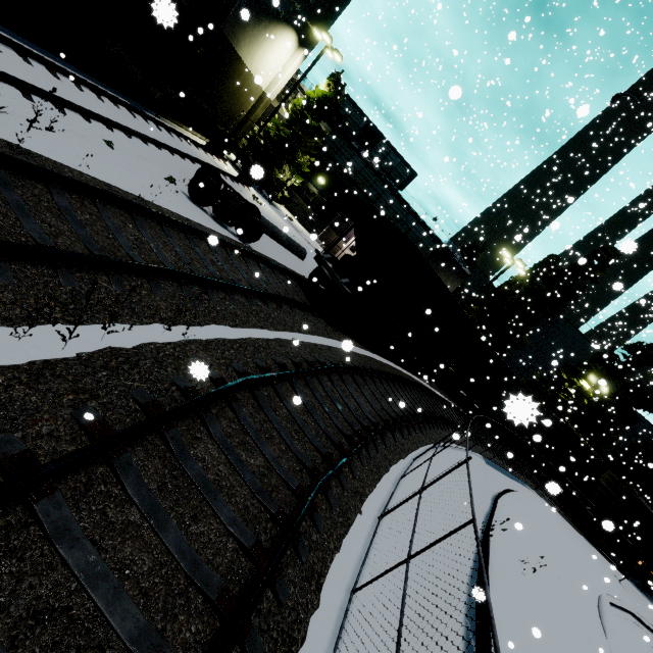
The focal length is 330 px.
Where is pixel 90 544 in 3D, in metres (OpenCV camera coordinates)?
(-1.96, 1.80, 2.70)

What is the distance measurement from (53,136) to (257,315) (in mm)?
5907

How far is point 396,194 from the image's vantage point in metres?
27.6

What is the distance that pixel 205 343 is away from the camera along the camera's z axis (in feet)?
19.8

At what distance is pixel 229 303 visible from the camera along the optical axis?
25.2 ft

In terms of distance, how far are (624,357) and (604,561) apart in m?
17.9

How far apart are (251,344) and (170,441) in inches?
139

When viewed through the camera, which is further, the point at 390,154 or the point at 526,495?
the point at 390,154

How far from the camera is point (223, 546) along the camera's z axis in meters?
3.56

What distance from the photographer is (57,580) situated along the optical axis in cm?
244

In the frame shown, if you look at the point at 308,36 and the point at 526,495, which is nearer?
the point at 526,495

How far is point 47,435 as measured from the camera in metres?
3.03

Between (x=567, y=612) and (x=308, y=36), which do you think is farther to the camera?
(x=308, y=36)

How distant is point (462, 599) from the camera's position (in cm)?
721

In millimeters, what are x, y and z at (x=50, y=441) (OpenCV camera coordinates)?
(-2546, 1059, 3012)

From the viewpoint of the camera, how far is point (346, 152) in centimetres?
2725

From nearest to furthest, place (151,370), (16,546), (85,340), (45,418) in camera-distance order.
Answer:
(16,546), (45,418), (85,340), (151,370)

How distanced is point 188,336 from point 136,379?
1371mm

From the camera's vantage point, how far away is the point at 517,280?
36.9m

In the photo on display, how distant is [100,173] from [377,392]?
996 centimetres

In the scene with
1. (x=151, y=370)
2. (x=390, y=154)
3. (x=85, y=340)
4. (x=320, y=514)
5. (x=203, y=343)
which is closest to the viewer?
(x=85, y=340)

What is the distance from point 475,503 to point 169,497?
11787mm

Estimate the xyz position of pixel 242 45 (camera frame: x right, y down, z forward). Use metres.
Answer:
(-4.69, -15.67, 18.20)
